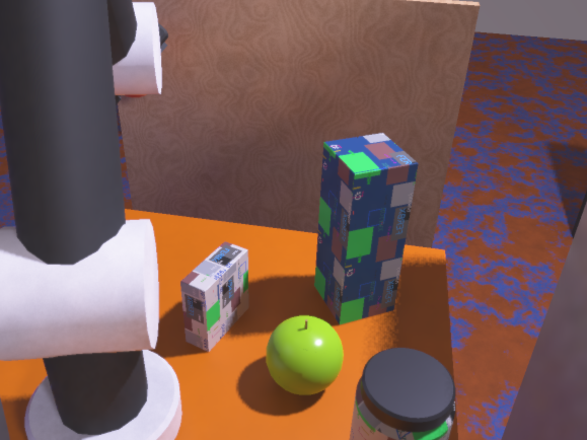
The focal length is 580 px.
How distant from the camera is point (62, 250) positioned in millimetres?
390

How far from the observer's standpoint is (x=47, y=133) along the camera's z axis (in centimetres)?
37.0

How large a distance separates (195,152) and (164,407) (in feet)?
1.815

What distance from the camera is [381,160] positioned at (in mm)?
550

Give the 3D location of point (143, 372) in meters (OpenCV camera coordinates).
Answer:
(-0.125, 0.127, 0.489)

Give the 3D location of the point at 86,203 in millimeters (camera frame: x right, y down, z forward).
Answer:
(-138, -11, 389)

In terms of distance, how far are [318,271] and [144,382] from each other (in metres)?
0.242

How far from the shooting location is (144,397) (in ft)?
1.629

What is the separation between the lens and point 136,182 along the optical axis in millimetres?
1033

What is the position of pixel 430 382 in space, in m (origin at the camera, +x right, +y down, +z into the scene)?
(0.100, 0.119, 0.427)

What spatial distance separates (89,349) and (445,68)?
62.9 centimetres

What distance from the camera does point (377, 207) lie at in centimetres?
56.0

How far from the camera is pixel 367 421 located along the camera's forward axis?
42.2 centimetres

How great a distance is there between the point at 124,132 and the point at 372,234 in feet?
1.859

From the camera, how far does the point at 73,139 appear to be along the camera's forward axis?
0.376m

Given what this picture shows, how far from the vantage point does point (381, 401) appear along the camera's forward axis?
0.411 metres
